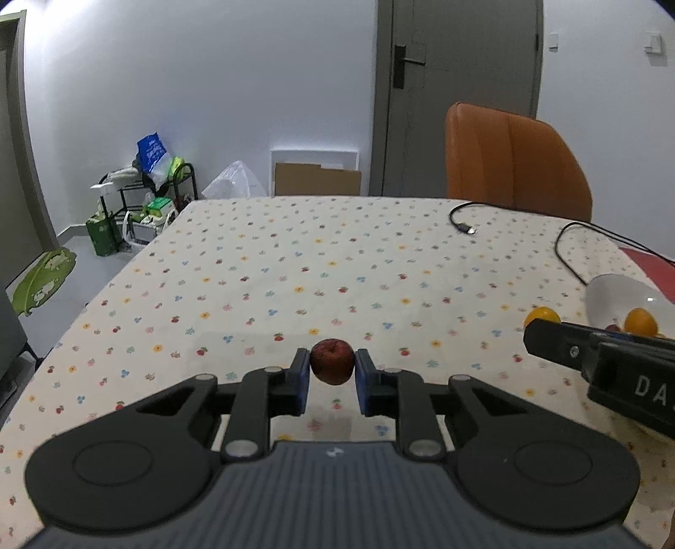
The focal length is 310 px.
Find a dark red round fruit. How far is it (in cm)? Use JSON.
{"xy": [331, 357], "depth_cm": 13.8}
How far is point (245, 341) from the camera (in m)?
0.22
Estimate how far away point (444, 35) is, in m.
1.11
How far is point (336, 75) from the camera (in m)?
1.29
